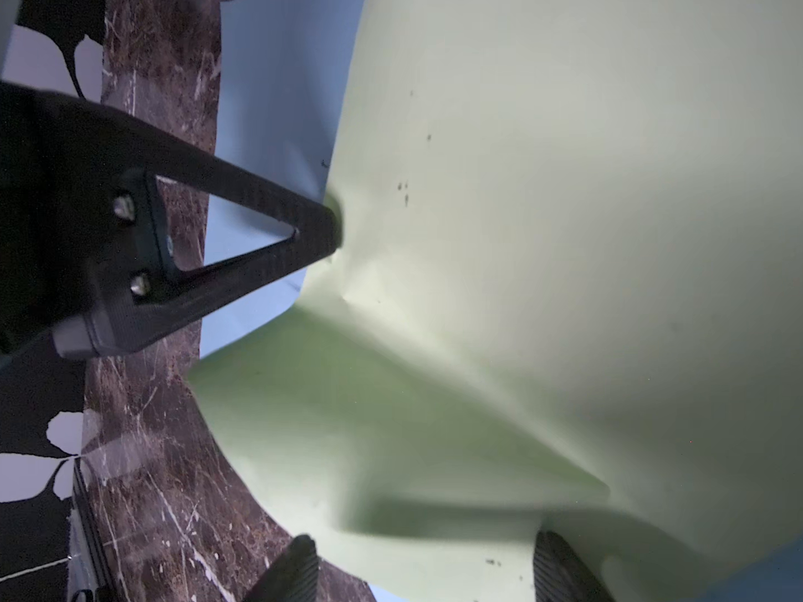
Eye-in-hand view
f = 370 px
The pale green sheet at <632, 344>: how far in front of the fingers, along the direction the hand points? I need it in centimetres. 0.7 cm
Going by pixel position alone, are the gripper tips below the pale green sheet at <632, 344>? yes
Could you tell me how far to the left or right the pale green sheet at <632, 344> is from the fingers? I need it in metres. right by 0.043 m
